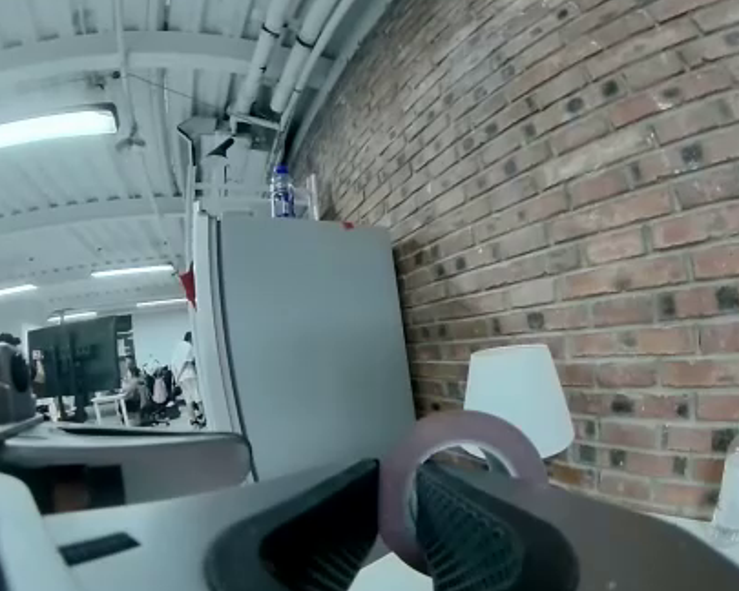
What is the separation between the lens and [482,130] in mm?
615

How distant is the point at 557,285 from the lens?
0.484m

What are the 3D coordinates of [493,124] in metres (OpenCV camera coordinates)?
(0.286, -0.419, 0.587)

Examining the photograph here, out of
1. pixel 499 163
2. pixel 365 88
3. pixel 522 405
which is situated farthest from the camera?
pixel 365 88

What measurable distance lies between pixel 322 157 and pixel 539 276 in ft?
4.510

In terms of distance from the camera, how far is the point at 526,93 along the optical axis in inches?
19.88

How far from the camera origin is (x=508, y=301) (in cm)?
58.6

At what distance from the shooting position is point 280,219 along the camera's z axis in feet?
2.281

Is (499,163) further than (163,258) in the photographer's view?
No

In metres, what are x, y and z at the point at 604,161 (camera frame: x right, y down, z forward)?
(0.416, -0.259, 0.386)

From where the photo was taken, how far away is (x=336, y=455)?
25.40 inches

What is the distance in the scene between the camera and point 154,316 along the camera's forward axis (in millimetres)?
4257

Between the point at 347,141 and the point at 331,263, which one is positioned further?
the point at 347,141

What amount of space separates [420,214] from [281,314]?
1.638 ft

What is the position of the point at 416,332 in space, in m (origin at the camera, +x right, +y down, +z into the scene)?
(0.151, 0.119, 0.875)

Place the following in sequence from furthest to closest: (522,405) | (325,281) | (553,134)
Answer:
(325,281)
(553,134)
(522,405)

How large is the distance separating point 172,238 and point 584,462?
182.08 inches

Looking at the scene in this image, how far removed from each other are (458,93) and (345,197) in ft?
2.294

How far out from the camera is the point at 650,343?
0.329 m

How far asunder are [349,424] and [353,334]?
23.8 cm

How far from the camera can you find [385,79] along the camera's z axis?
3.136ft

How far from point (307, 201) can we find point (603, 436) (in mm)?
1494
